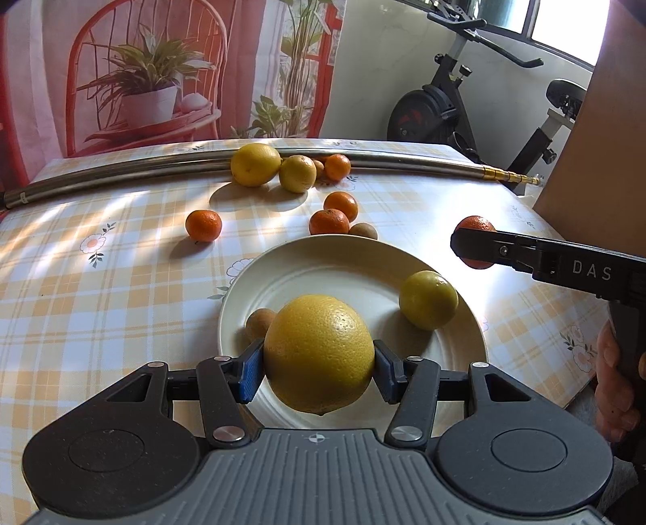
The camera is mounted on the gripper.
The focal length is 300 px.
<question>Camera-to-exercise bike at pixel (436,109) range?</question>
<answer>106.9 centimetres</answer>
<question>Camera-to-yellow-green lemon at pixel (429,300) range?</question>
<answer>20.8 centimetres</answer>
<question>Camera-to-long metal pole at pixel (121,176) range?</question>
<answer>31.3 centimetres</answer>
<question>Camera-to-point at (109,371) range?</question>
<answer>16.4 centimetres</answer>
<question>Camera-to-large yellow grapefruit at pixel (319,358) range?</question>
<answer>11.2 centimetres</answer>
